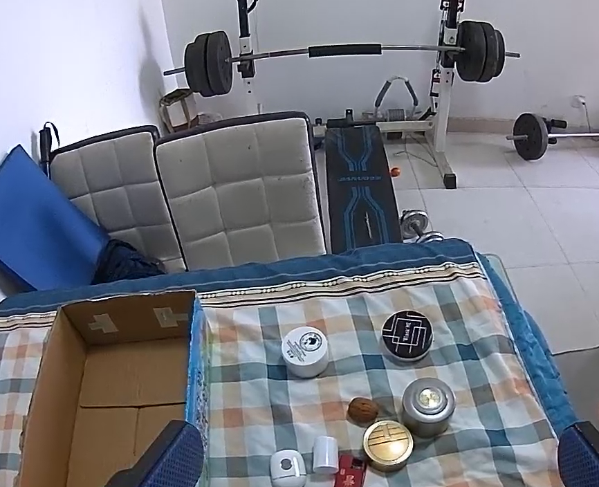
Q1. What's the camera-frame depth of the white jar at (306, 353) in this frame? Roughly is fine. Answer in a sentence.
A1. Seen from the camera, the white jar at (306, 353) lies at a depth of 61 cm.

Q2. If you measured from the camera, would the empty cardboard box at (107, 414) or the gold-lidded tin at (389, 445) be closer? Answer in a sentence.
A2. From the camera's viewpoint, the closer of the empty cardboard box at (107, 414) and the gold-lidded tin at (389, 445) is the gold-lidded tin.

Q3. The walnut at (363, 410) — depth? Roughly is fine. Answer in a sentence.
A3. The walnut at (363, 410) has a depth from the camera of 55 cm.

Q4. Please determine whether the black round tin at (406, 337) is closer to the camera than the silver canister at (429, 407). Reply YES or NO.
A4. NO

